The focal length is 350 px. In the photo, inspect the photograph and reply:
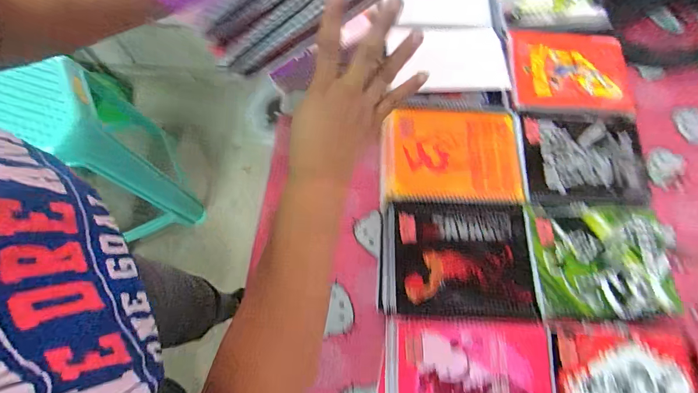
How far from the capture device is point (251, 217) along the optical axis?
4.396 feet

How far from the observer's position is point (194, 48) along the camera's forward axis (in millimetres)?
1301

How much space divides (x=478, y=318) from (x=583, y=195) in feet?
0.83

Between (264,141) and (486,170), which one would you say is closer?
(486,170)

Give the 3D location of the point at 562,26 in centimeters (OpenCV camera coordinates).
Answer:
(38.4, -30.6, 63.4)

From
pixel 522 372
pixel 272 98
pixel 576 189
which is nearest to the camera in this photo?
pixel 522 372

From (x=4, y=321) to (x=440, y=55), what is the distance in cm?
62.8

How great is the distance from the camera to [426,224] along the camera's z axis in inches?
20.81

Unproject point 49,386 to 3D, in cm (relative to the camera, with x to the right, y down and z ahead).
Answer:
(-15.5, 9.8, 18.2)

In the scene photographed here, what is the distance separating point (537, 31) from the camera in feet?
2.08

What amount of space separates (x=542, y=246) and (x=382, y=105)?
0.34m

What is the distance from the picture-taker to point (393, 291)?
504 millimetres

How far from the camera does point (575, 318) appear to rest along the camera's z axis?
48.5cm

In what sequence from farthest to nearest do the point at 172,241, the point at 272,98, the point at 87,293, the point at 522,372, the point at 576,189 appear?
the point at 272,98
the point at 172,241
the point at 576,189
the point at 522,372
the point at 87,293

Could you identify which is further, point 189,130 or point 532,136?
point 189,130

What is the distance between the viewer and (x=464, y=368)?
463mm

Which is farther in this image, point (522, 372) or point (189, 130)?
point (189, 130)

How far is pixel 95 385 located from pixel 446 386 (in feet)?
1.29

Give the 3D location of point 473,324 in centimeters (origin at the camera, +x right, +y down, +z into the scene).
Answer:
(17.1, 17.4, 48.1)

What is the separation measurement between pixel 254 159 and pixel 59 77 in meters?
0.65

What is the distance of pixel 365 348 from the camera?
0.54 meters

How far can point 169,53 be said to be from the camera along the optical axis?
4.378 feet

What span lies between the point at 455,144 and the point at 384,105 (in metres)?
0.27
